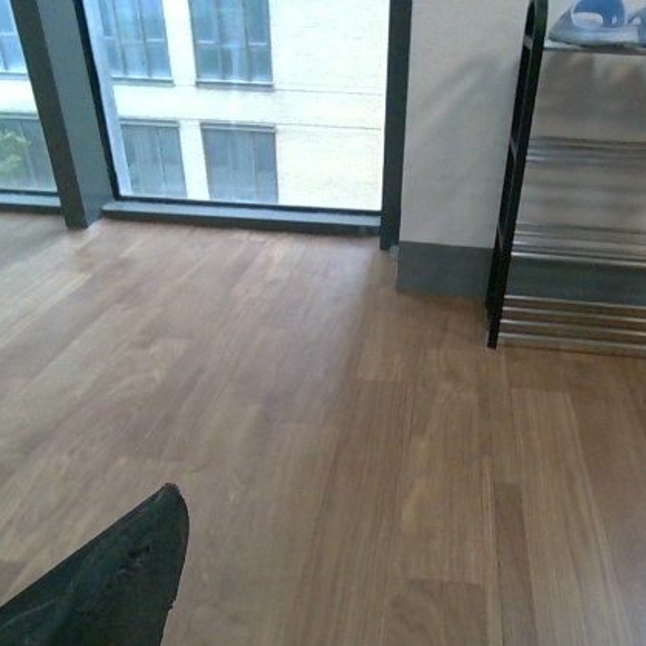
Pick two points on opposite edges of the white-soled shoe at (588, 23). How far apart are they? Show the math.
Physical size: about 10.3 cm
Edge pixels: (555, 23), (626, 23)
Size in pixels = 626 - 555 = 71 px
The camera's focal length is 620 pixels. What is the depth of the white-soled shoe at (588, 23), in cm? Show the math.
Depth = focal length * physical size / size in pixels = 620 * 10.3 / 71 = 89.9 cm
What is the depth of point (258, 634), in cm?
64.3
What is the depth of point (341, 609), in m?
0.670
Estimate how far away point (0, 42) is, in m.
1.654
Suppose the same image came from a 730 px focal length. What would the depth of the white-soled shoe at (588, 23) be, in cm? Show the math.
Depth = focal length * physical size / size in pixels = 730 * 10.3 / 71 = 105.9 cm
